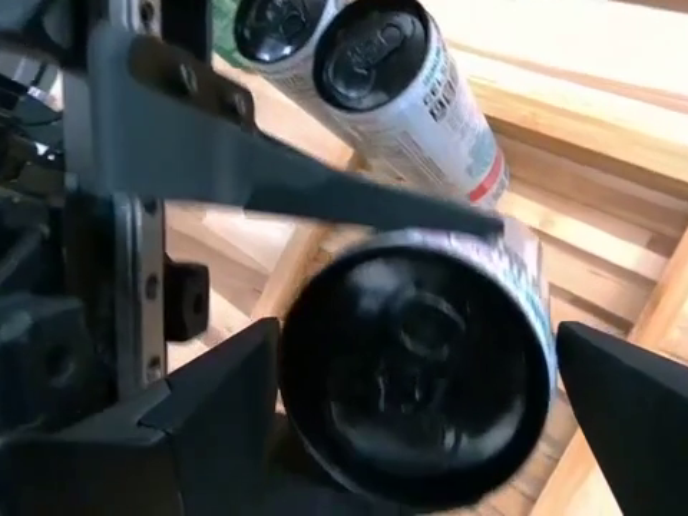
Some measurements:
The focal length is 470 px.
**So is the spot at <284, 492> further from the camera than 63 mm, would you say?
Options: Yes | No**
Yes

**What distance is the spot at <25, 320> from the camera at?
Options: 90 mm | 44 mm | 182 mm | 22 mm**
90 mm

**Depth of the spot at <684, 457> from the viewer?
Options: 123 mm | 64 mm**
64 mm

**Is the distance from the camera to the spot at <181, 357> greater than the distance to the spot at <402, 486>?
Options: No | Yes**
Yes

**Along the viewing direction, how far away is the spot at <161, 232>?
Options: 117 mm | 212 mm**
117 mm

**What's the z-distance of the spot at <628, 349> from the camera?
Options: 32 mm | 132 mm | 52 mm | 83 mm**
83 mm

